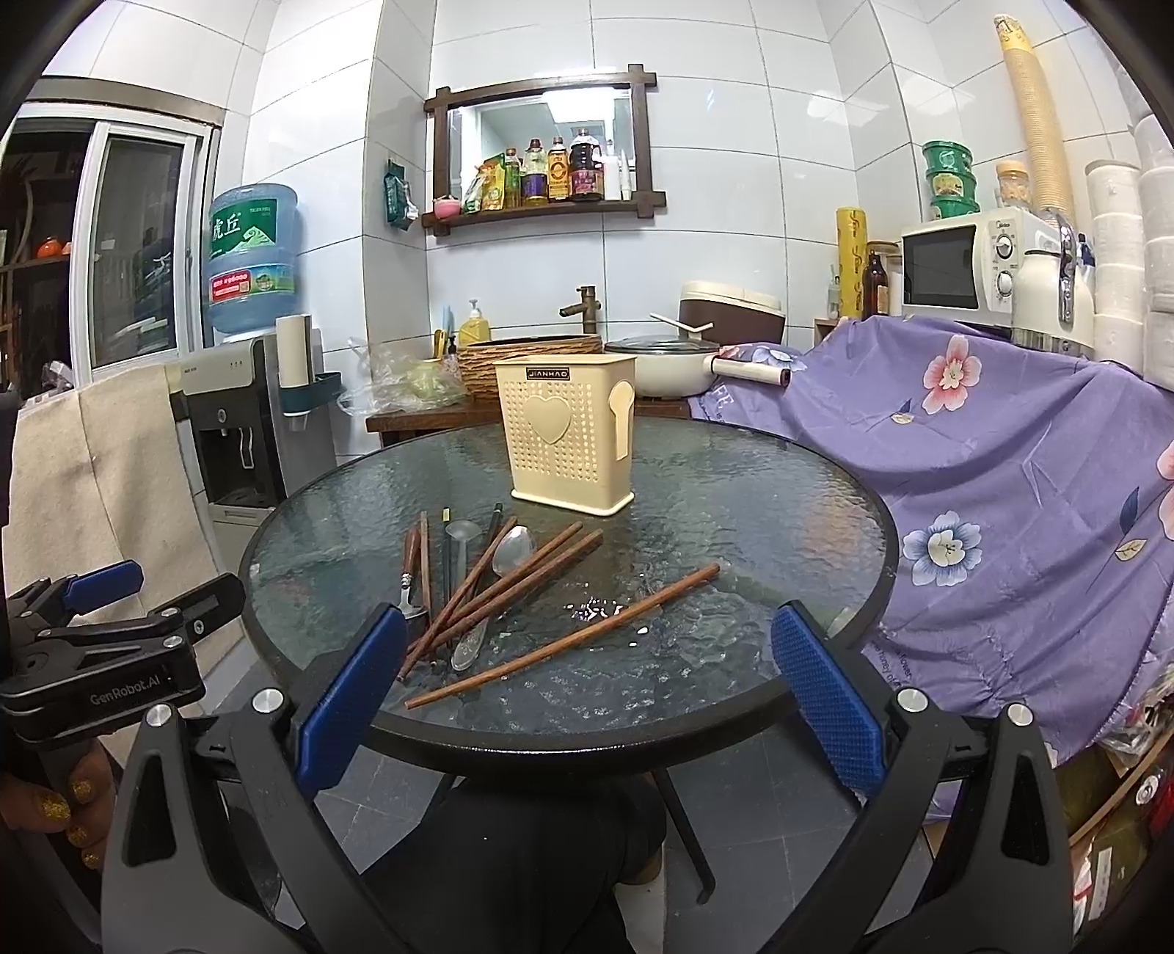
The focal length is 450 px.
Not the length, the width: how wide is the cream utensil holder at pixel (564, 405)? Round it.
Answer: 14 cm.
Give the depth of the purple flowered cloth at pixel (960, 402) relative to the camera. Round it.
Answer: 59 cm.
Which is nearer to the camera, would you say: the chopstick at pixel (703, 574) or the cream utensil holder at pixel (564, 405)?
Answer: The chopstick.
